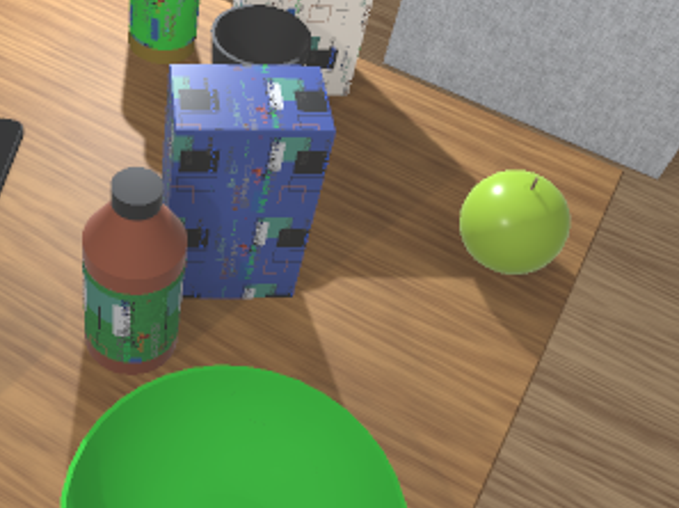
[request] I need to know which of the surface at (204,227) and the surface at (140,81) is farther from the camera. Use a full sentence.
[reply] Of the surface at (204,227) and the surface at (140,81), the more distant from the viewpoint is the surface at (140,81).
[request] I need to know which of the surface at (120,463) and the surface at (58,140) is farther from the camera. Use a full sentence.
[reply] Of the surface at (120,463) and the surface at (58,140), the more distant from the viewpoint is the surface at (58,140).
[request] I need to know which of the surface at (268,14) and the surface at (115,504) is farther from the camera. Use a full sentence.
[reply] Of the surface at (268,14) and the surface at (115,504), the more distant from the viewpoint is the surface at (268,14).
[request] How far away does the surface at (264,72) sit from the point where this was shot? In cm, please. Use a full sentence.
[reply] The depth of the surface at (264,72) is 57.6 centimetres.
[request] Distance, the surface at (140,81) to the surface at (264,72)? In cm, please. Use a full sentence.
[reply] Measured point to point, the surface at (140,81) and the surface at (264,72) are 25.6 centimetres apart.
